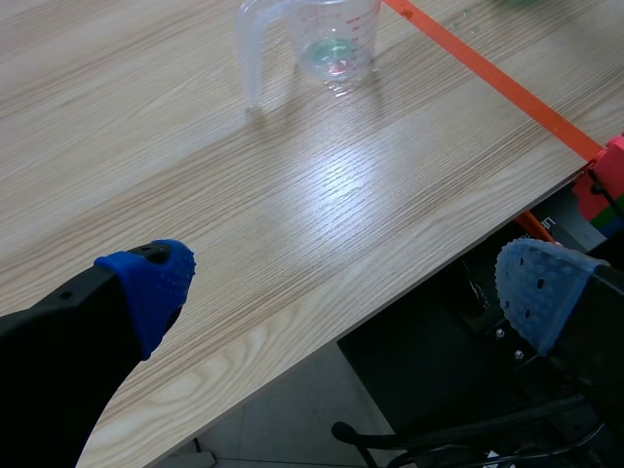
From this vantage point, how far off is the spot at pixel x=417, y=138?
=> around 0.321 metres
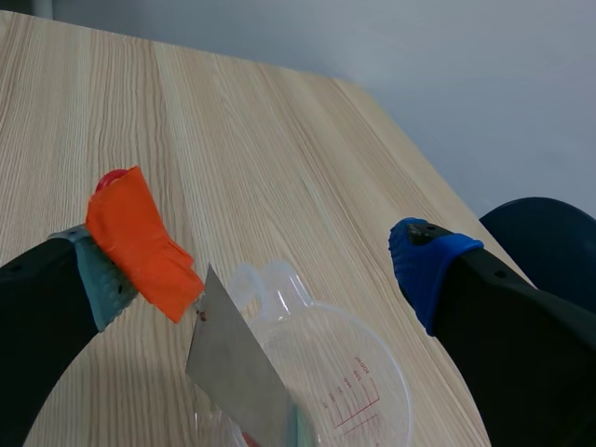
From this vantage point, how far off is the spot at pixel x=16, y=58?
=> around 0.398 metres
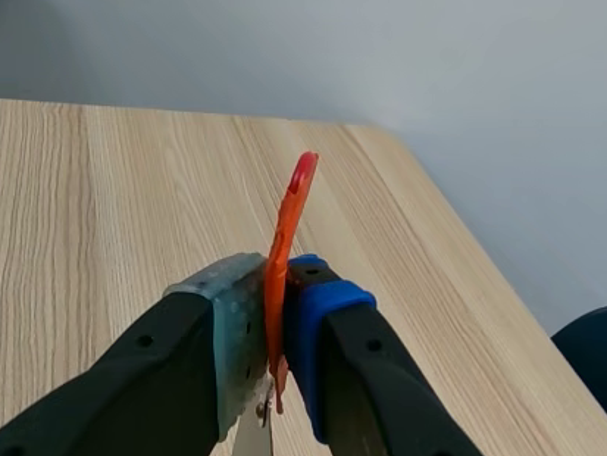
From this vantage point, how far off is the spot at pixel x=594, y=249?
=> around 0.769 metres
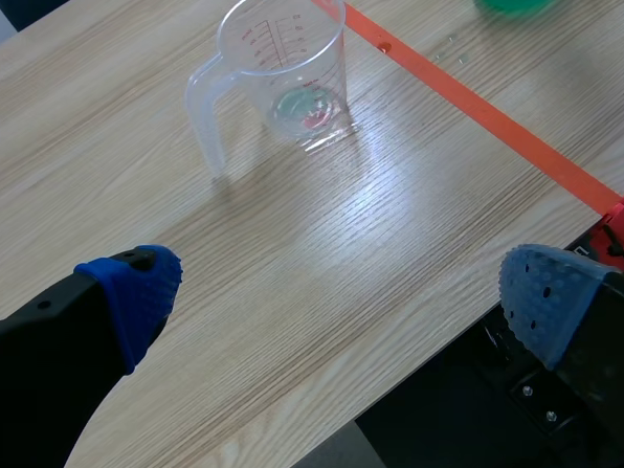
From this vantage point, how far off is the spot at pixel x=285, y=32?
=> around 0.334 metres
